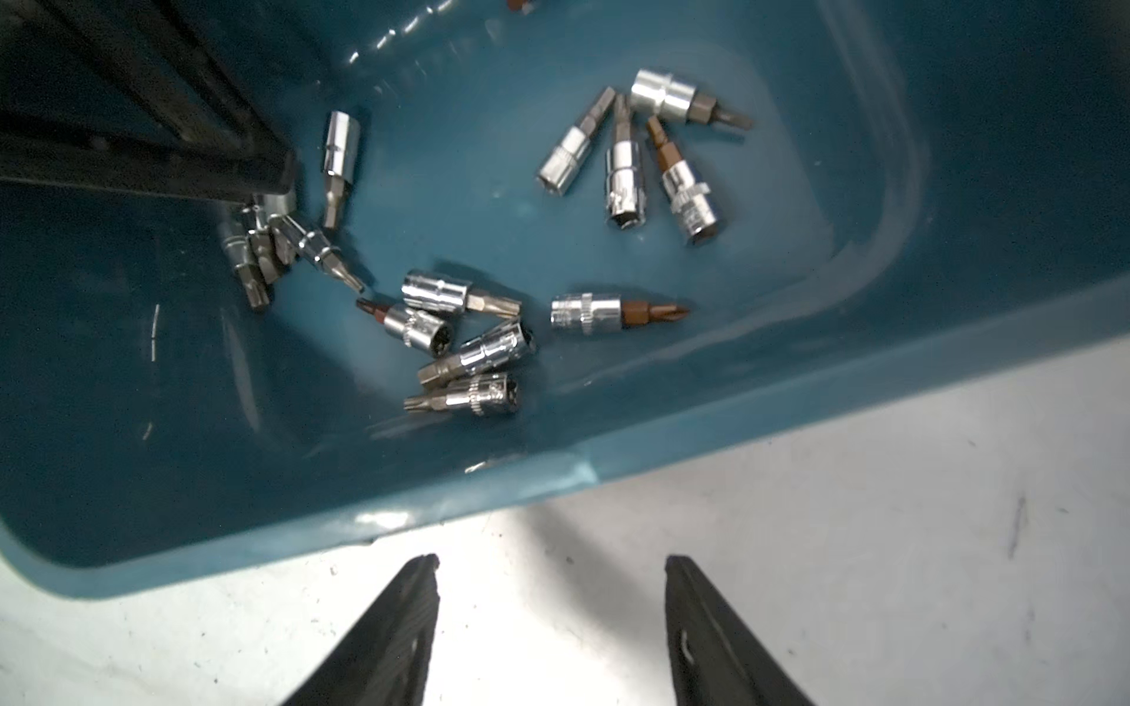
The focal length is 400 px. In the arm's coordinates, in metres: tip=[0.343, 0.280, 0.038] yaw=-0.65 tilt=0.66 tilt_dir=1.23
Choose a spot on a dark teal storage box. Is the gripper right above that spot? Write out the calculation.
Dark teal storage box: pixel (186, 395)
Going straight down, the gripper lands at: (573, 549)
Offset right in the picture: about -0.123 m
Offset up in the picture: about 0.041 m
Picture right, in the arm's axes = (cos(yaw), sin(yaw)) = (cos(-0.65), sin(-0.65)) = (0.796, -0.605)
Picture up, in the arm's axes = (-sin(yaw), cos(yaw)) = (0.605, 0.796)
Move = offset right * picture right + offset up * picture up = -0.123 * (0.796, -0.605) + 0.041 * (0.605, 0.796) = (-0.073, 0.107) m
Target = tip + move = (0.343, 0.280) + (-0.073, 0.107) = (0.270, 0.387) m
Length of the move = sqrt((-0.073)^2 + 0.107^2) = 0.130 m
Lined up (within 0.02 m)? 0.130 >= 0.02, so no
